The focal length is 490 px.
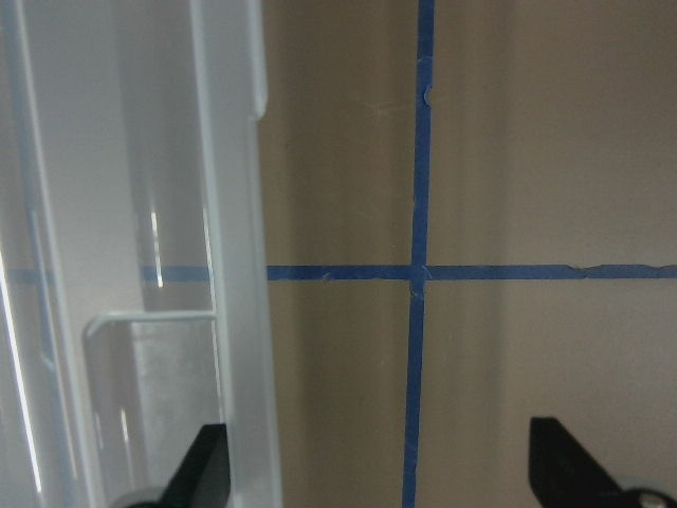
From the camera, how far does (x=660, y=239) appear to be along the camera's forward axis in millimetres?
334

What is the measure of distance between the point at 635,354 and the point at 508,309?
0.101 metres

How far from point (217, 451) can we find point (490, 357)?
257 millimetres

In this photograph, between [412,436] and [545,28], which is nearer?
[545,28]

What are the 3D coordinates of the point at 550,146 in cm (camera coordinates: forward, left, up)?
(31.8, -13.6, 7.0)

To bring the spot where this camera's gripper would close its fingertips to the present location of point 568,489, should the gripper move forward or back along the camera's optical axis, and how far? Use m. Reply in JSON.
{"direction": "back", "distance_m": 0.040}

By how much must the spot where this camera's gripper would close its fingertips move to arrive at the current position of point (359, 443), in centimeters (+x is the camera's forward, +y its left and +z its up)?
(19.6, -0.2, -8.0)

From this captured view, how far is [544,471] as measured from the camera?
135 millimetres

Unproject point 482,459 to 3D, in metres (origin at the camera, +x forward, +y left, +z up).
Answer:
(0.363, -0.105, -0.152)

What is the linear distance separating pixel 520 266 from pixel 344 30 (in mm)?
191

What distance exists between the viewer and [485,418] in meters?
0.356

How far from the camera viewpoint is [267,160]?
0.313 metres

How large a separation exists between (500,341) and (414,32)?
21.2 cm

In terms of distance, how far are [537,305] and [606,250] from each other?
2.31 inches

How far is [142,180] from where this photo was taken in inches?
12.29

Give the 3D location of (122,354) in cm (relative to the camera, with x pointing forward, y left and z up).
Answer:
(33.5, 14.9, -6.8)

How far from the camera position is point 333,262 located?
328 millimetres

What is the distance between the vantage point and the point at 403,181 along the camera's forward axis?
319 millimetres

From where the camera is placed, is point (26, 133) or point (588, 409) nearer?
point (26, 133)

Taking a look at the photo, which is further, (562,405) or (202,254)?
(562,405)

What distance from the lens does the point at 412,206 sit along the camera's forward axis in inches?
12.70

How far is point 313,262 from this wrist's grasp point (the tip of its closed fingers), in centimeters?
17.8

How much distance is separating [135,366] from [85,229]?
9.8 cm

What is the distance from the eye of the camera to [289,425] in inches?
13.81

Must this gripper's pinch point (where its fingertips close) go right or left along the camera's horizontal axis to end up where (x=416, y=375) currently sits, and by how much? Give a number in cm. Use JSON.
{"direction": "right", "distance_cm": 4.1}
